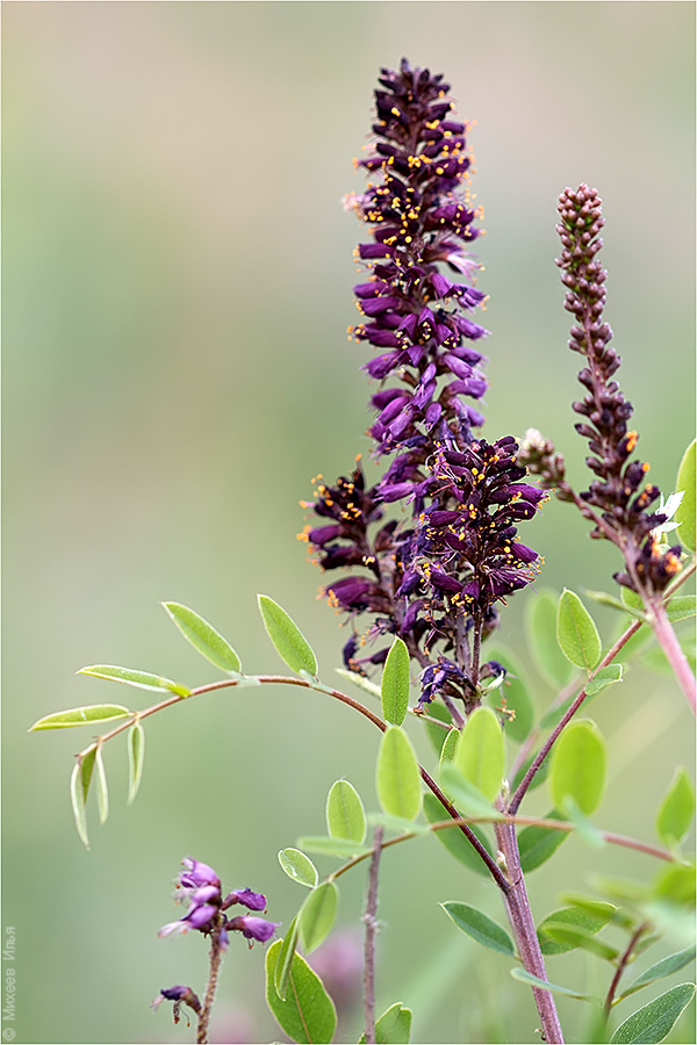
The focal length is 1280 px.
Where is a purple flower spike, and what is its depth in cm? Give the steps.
Location: (424, 417)
Opposite edges: (415, 69), (429, 700)
Size in the image = sqrt((429 - 415)^2 + (700 - 69)^2) = 631 px
Real size: about 10.2 cm
Distance from the camera = focal length * real size / size in the image = 1280 * 10.2 / 631 = 20.7 cm
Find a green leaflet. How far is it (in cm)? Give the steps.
Location: (135, 678)
Opposite edges: (80, 668), (191, 691)
Size in the image = sqrt((191 - 80)^2 + (691 - 668)^2) = 113 px
Real size: about 1.6 cm
Distance from the camera = focal length * real size / size in the image = 1280 * 1.6 / 113 = 18.1 cm
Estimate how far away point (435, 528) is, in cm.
18.7
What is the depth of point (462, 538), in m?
0.183
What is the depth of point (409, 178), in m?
0.210
